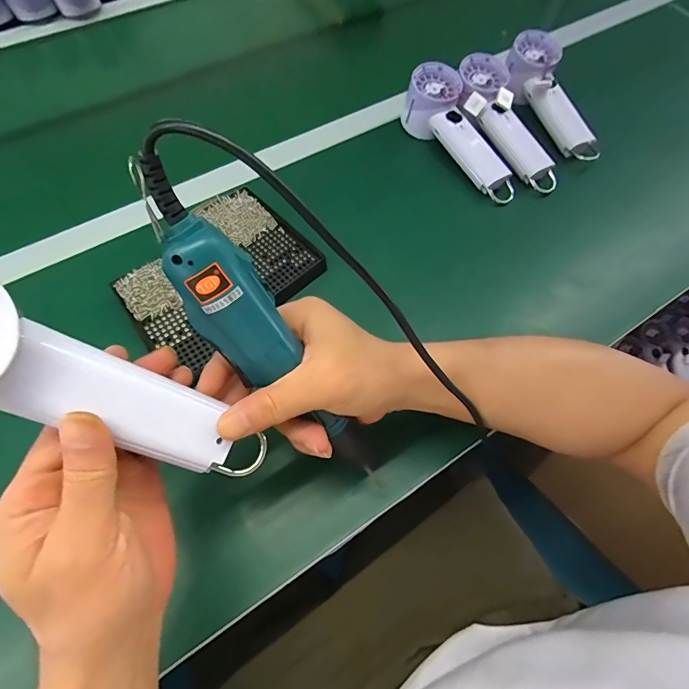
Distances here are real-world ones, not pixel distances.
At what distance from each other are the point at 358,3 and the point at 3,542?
63.41 inches

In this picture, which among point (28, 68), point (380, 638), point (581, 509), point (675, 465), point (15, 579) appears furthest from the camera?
point (581, 509)

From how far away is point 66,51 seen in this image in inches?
26.90

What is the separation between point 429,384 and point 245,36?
4.814 feet

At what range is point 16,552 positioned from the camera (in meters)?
0.18

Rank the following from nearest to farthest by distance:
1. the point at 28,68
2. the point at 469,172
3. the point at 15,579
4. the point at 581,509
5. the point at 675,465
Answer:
the point at 15,579 < the point at 675,465 < the point at 469,172 < the point at 28,68 < the point at 581,509

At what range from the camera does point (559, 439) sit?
1.061 feet

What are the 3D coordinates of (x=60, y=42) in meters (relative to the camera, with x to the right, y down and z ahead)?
(-0.471, -0.500, 0.672)

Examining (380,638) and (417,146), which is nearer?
(380,638)

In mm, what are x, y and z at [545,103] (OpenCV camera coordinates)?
(266, -320, 538)

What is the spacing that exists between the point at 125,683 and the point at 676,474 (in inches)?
14.27

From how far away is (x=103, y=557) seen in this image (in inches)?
7.13

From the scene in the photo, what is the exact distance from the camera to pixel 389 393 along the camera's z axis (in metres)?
0.25

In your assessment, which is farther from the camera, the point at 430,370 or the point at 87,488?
the point at 430,370

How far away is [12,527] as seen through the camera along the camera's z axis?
7.26 inches

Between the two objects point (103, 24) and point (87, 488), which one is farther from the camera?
point (103, 24)

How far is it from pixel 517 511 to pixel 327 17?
5.231 feet

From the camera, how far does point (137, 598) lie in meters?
0.19

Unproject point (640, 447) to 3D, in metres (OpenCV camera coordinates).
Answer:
(0.236, 0.083, 0.324)

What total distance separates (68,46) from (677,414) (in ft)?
3.22

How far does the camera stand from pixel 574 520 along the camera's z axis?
2.671ft

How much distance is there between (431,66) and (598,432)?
0.47m

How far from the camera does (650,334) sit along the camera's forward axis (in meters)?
0.94
